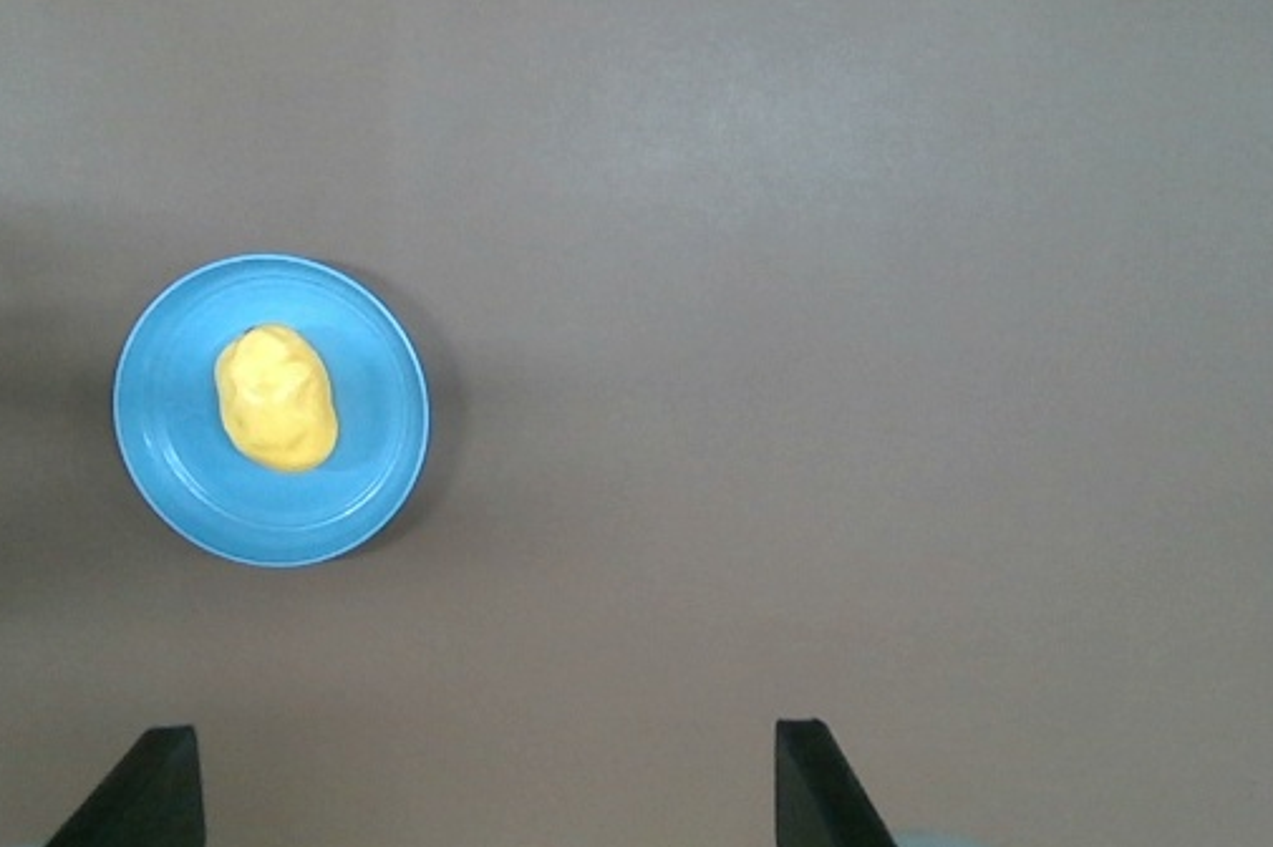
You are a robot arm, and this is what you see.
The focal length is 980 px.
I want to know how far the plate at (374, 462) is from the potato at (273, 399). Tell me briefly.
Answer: Approximately 8.1 cm.
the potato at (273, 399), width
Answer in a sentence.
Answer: I'd put it at 6.4 cm.
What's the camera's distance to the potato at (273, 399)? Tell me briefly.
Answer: Estimated at 57.1 cm.
